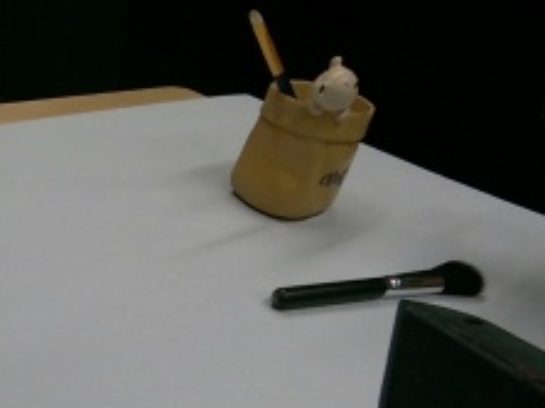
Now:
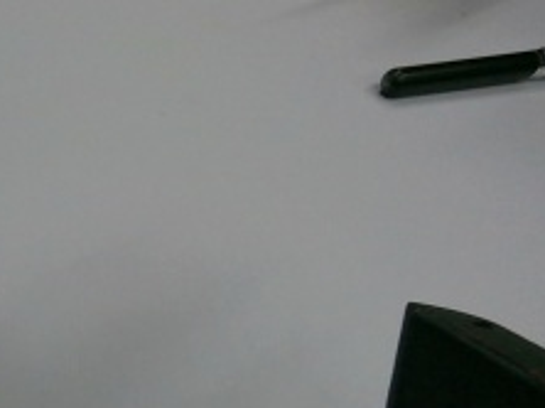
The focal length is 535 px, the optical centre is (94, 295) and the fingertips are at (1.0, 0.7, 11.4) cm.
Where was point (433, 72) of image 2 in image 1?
[309, 291]
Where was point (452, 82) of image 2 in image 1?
[326, 299]
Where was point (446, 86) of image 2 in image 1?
[322, 302]
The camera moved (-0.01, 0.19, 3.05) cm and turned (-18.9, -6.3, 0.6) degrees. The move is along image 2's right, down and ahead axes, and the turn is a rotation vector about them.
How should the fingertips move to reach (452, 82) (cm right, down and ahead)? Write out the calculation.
Match in image 1: (326, 299)
Lens distortion: small, but the shift is too small to rely on once the turn is undone
Estimated depth ≈ 23.5 cm
Right of the camera ≈ 15.9 cm
Down from the camera ≈ -9.5 cm
Offset = (right, down, depth) − fingertips = (15.9, -9.5, 23.5) − (1.0, 0.7, 11.4) = (14.9, -10.2, 12.1) cm
Is that point where the fingertips would close? no
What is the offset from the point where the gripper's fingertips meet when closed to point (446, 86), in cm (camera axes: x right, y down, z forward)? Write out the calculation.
Match in image 1: (322, 302)
Lens distortion: small, but the shift is too small to rely on once the turn is undone
Estimated depth ≈ 23.6 cm
Right of the camera ≈ 15.7 cm
Down from the camera ≈ -9.3 cm
Offset = (right, down, depth) − fingertips = (15.7, -9.3, 23.6) − (1.0, 0.7, 11.4) = (14.7, -10.0, 12.2) cm
Is that point where the fingertips would close? no
